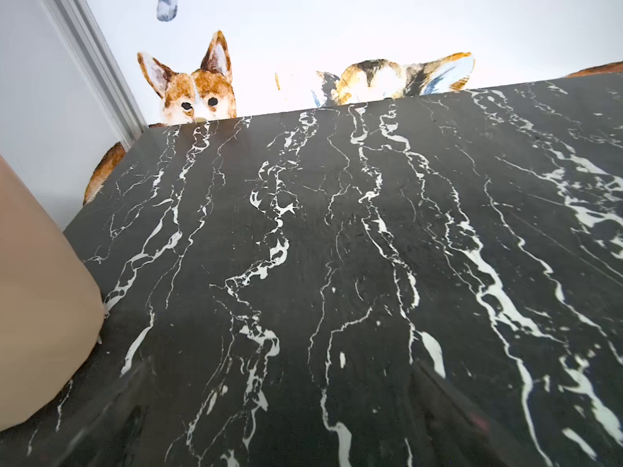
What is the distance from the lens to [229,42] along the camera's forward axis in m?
0.36

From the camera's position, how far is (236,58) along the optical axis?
14.72 inches

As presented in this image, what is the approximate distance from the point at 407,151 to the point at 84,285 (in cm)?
31.6

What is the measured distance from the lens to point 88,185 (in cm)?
33.2

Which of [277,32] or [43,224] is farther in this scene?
[277,32]

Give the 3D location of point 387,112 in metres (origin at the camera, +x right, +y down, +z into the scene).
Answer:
(0.098, -0.150, 0.357)

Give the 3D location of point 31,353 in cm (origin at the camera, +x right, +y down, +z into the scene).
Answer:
(-15.5, 6.3, 12.9)

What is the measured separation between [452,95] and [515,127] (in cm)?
9.9

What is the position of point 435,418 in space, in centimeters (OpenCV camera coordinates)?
(3.7, 5.3, 8.6)

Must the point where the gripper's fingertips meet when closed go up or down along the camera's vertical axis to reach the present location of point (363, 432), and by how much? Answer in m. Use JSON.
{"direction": "down", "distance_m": 0.047}

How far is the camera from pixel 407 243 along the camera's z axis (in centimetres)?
21.5

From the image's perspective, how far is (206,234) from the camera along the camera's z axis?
0.23 m

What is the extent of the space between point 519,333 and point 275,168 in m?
0.24

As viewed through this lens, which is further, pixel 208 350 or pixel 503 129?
pixel 503 129

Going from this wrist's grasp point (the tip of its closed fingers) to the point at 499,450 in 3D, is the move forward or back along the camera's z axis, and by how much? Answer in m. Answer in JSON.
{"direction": "back", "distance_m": 0.031}

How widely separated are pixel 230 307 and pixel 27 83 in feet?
1.13

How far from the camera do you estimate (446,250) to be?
0.684 feet

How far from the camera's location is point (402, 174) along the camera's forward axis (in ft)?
0.89

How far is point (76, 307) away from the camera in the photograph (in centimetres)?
15.7

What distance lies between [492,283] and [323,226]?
122 millimetres

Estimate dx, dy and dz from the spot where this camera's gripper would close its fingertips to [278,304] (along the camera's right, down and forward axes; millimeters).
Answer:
(-14, -1, 90)

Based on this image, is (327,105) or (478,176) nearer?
(478,176)

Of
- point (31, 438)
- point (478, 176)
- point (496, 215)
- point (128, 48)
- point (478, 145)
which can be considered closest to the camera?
point (31, 438)

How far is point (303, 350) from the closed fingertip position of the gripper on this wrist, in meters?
0.07

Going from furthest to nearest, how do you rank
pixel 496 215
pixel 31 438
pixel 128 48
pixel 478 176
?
pixel 128 48 > pixel 478 176 > pixel 496 215 > pixel 31 438

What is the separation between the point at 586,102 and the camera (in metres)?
0.33

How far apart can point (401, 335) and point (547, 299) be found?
0.09 meters
